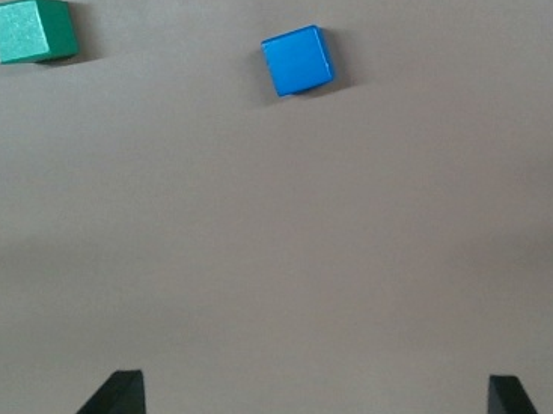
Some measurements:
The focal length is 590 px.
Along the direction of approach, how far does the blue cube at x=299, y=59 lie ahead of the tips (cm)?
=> Still 35 centimetres.
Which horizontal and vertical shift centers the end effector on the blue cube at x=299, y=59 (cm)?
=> It needs 4 centimetres left and 12 centimetres up.
